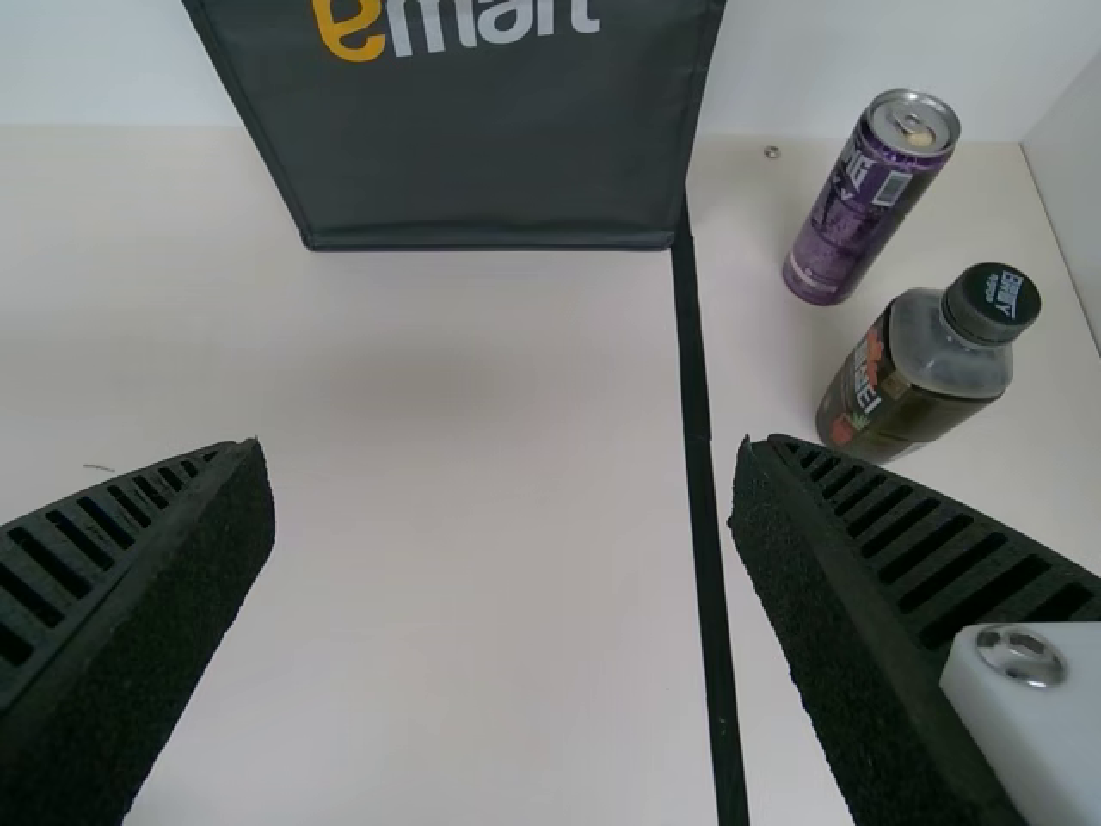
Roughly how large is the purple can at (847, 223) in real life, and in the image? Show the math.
Physical size ≈ 15.4 cm
Opposite edges: (800, 295), (932, 97)
Size in the image = √((932 - 800)² + (295 - 97)²) = 238 px
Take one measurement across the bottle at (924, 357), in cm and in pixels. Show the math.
Physical size ≈ 7.6 cm
Opposite edges: (889, 305), (965, 419)
Size in the image = √((965 - 889)² + (419 - 305)²) = 137 px
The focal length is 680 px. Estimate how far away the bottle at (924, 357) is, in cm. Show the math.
Distance from the camera = focal length · physical size / size in the image = 680 · 7.6 / 137 = 37.7 cm
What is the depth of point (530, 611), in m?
0.418
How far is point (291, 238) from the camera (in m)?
0.539
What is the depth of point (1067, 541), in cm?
44.4
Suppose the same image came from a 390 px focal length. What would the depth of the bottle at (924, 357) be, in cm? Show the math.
Distance from the camera = focal length · physical size / size in the image = 390 · 7.6 / 137 = 21.6 cm
